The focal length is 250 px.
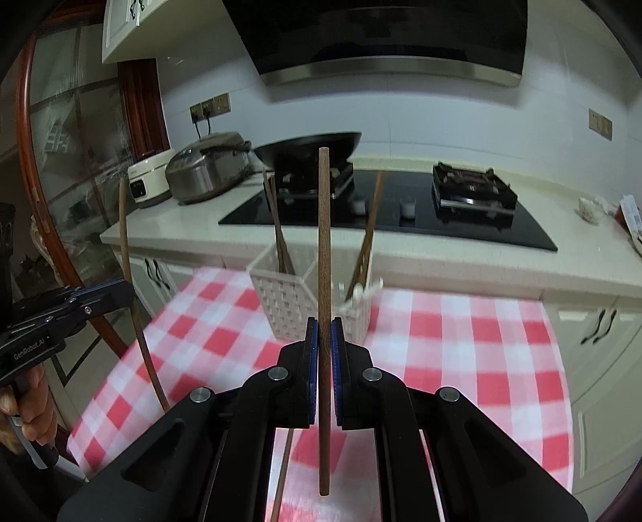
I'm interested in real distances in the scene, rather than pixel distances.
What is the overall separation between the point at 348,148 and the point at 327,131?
14.33 inches

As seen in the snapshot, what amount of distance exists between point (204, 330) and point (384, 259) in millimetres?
356

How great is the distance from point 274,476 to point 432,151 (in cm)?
98.8

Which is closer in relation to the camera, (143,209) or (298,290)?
(298,290)

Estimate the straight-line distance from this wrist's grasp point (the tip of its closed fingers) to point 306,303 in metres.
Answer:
0.18

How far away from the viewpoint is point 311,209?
573 mm

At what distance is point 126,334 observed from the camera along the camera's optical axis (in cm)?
126.5

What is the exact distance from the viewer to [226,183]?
815 millimetres

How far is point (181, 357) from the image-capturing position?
1.226 ft

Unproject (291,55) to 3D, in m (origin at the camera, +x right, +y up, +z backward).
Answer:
(-0.102, 0.692, -0.594)

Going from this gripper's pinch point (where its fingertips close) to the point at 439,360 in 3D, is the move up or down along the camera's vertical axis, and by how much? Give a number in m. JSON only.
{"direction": "down", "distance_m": 0.104}

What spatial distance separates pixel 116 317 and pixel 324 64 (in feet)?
6.84

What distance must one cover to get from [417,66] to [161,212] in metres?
1.05

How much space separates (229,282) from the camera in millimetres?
545

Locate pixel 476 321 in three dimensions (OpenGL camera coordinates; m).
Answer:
(0.269, -0.097, -0.364)

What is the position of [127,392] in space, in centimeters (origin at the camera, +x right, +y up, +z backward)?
(-35.5, -23.1, -30.0)

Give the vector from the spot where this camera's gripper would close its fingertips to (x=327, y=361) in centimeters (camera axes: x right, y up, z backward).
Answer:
(0.1, -0.8, 2.1)

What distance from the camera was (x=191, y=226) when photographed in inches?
24.15

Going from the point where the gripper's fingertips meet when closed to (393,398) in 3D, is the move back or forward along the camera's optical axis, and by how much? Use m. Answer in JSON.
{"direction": "back", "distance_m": 0.062}

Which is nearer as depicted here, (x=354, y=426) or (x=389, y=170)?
(x=354, y=426)

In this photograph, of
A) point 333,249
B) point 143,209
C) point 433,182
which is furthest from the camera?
point 143,209

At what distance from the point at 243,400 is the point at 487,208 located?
2.032ft

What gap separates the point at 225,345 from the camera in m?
0.39

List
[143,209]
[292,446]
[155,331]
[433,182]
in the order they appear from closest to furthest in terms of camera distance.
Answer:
1. [292,446]
2. [155,331]
3. [433,182]
4. [143,209]

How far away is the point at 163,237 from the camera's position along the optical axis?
1.935 ft

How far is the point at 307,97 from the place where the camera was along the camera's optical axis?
79.2 centimetres

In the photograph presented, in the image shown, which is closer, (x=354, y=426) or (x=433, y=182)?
(x=354, y=426)
